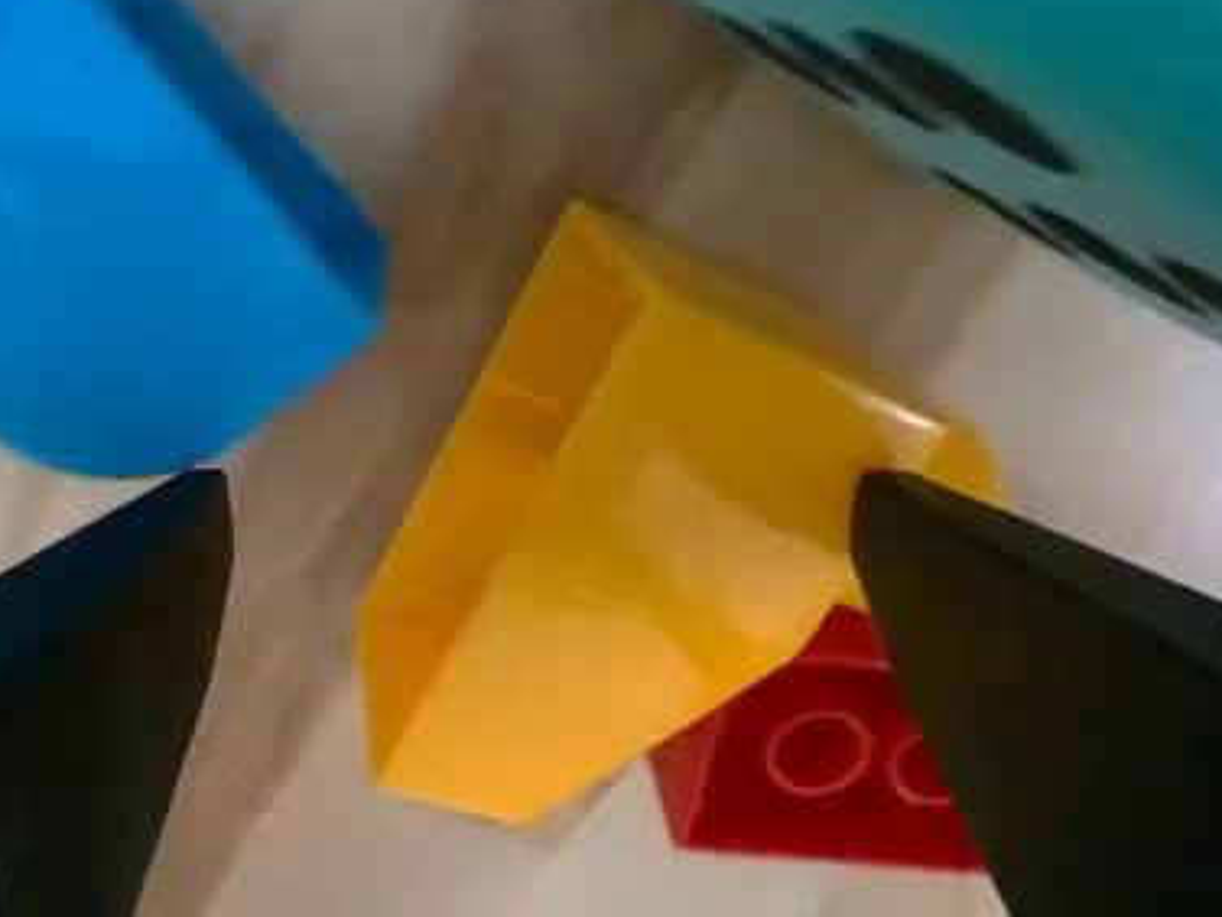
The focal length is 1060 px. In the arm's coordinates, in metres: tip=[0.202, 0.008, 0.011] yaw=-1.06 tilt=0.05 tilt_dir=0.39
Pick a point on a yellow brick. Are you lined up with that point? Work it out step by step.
Yellow brick: pixel (635, 512)
Spot straight below the gripper: (558, 526)
Offset right in the image ≈ 0.007 m
Offset up in the image ≈ 0.006 m
Image right, in the arm's axes = (cos(yaw), sin(yaw)) = (cos(-1.06), sin(-1.06)) = (0.489, -0.872)
Image up, in the arm's axes = (-sin(yaw), cos(yaw)) = (0.872, 0.489)
Move = offset right * image right + offset up * image up = 0.007 * (0.489, -0.872) + 0.006 * (0.872, 0.489) = (0.009, -0.003) m
Target = tip + move = (0.202, 0.008) + (0.009, -0.003) = (0.211, 0.005) m
Distance to move = sqrt(0.009^2 + (-0.003)^2) = 0.009 m
Lined up (within 0.02 m)? 0.009 < 0.02, so yes
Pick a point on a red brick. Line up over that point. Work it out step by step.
Red brick: pixel (827, 762)
Spot straight below the gripper: (558, 526)
Offset right in the image ≈ 0.035 m
Offset up in the image ≈ -0.038 m
Image right, in the arm's axes = (cos(yaw), sin(yaw)) = (cos(-1.06), sin(-1.06)) = (0.489, -0.872)
Image up, in the arm's axes = (-sin(yaw), cos(yaw)) = (0.872, 0.489)
Move = offset right * image right + offset up * image up = 0.035 * (0.489, -0.872) + (-0.038) * (0.872, 0.489) = (-0.016, -0.049) m
Target = tip + move = (0.202, 0.008) + (-0.016, -0.049) = (0.186, -0.041) m
Distance to move = sqrt((-0.016)^2 + (-0.049)^2) = 0.052 m
Lined up already (within 0.02 m)? 0.052 >= 0.02, so no
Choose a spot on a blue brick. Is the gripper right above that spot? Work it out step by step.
Blue brick: pixel (1, 186)
Spot straight below the gripper: (558, 526)
Offset right in the image ≈ -0.052 m
Offset up in the image ≈ 0.036 m
Image right, in the arm's axes = (cos(yaw), sin(yaw)) = (cos(-1.06), sin(-1.06)) = (0.489, -0.872)
Image up, in the arm's axes = (-sin(yaw), cos(yaw)) = (0.872, 0.489)
Move = offset right * image right + offset up * image up = -0.052 * (0.489, -0.872) + 0.036 * (0.872, 0.489) = (0.006, 0.063) m
Target = tip + move = (0.202, 0.008) + (0.006, 0.063) = (0.208, 0.071) m
Distance to move = sqrt(0.006^2 + 0.063^2) = 0.063 m
Lined up (within 0.02 m)? 0.063 >= 0.02, so no
